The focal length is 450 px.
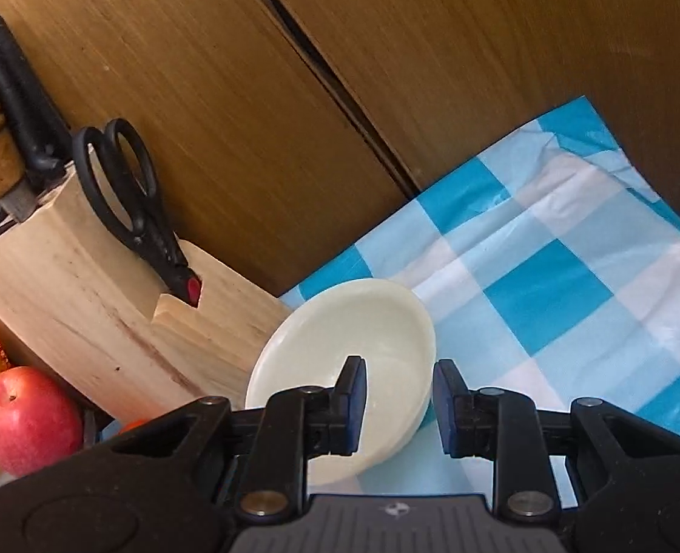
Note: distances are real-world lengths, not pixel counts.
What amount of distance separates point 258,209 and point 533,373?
212 mm

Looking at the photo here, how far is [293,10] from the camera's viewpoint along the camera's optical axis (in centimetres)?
23.3

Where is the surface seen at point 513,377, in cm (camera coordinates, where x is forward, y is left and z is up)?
(21.1, -8.6, -5.1)

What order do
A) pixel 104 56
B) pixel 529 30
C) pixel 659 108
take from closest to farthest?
pixel 104 56 → pixel 529 30 → pixel 659 108

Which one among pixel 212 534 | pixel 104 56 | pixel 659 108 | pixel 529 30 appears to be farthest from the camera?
pixel 659 108

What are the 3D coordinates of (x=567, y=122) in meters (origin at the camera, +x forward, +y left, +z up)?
(0.293, -0.167, 0.115)

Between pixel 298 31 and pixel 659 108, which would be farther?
pixel 659 108

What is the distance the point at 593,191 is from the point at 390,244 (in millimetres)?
146

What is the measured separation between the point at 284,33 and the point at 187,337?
0.188 m

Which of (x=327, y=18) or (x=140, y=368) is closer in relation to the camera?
(x=327, y=18)

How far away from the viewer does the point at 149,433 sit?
0.078 metres

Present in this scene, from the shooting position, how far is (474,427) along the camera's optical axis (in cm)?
9.2

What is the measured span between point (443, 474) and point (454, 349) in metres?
0.071

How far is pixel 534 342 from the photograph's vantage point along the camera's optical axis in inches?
8.47

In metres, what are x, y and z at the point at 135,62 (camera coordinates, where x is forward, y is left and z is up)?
(0.235, 0.129, 0.128)

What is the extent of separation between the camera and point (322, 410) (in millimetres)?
99

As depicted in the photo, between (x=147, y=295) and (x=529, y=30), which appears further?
(x=529, y=30)

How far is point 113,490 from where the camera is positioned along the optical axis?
57mm

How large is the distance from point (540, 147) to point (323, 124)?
0.507 ft

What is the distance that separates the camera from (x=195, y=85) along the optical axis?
0.255 metres

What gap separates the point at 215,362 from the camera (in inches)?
10.22

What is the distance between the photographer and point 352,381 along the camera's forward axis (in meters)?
0.115

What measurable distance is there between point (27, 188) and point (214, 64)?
0.441 feet
